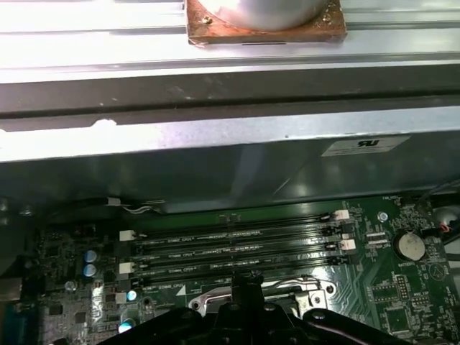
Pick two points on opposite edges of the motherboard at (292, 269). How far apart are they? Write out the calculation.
Real size ≈ 29.6 cm
Opposite edges: (40, 272), (449, 268)
Size in pixels = √((449 − 40)² + (272 − 268)²) = 409 px
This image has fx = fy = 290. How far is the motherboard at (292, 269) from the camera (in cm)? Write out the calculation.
Depth = focal length × real size ÷ size in pixels = 290 × 29.6 ÷ 409 = 21.0 cm
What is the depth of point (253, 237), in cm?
20.7
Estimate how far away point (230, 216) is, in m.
0.21
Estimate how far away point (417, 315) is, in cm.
20.2
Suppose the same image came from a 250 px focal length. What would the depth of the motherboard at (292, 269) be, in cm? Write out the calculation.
Depth = focal length × real size ÷ size in pixels = 250 × 29.6 ÷ 409 = 18.1 cm
